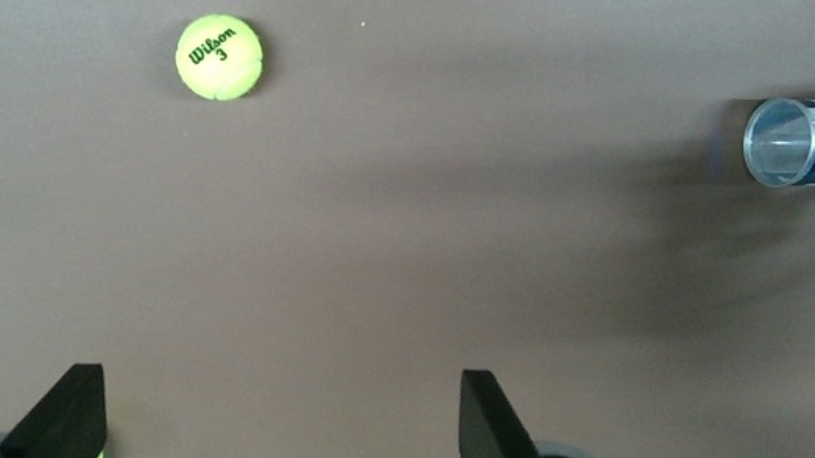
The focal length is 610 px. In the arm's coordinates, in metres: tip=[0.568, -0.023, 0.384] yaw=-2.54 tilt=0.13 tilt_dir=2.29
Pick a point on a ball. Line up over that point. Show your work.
Ball: at (217, 58)
Spot straight below the gripper: (303, 153)
Error right in the image ≈ -0.063 m
Error up in the image ≈ 0.086 m
Image right, in the arm's axes = (cos(yaw), sin(yaw)) = (cos(-2.54), sin(-2.54)) = (-0.824, -0.566)
Image up, in the arm's axes = (-sin(yaw), cos(yaw)) = (0.566, -0.824)
Move = error right × image right + error up × image up = -0.063 × (-0.824, -0.566) + 0.086 × (0.566, -0.824) = (0.101, -0.035) m
New position = tip + move = (0.568, -0.023) + (0.101, -0.035) = (0.669, -0.058) m
Distance to move = √(0.101² + (-0.035)²) = 0.107 m
Lined up before the move (within 0.02 m)? 0.107 ≥ 0.02, so no
